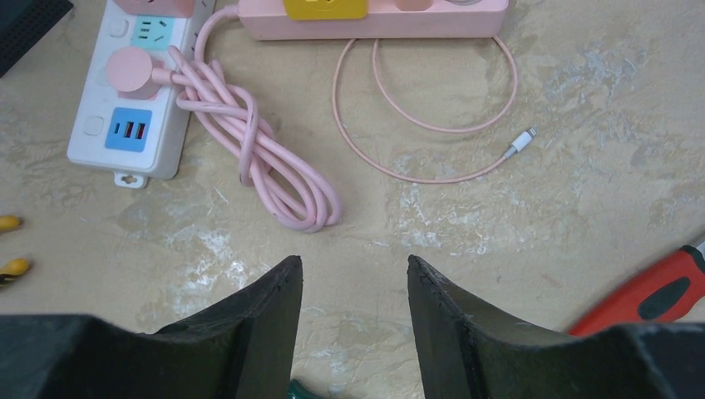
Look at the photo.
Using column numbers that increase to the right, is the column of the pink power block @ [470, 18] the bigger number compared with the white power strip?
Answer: yes
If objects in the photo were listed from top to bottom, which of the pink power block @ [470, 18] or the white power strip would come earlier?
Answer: the pink power block
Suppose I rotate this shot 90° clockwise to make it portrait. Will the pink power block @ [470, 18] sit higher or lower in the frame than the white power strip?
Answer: lower
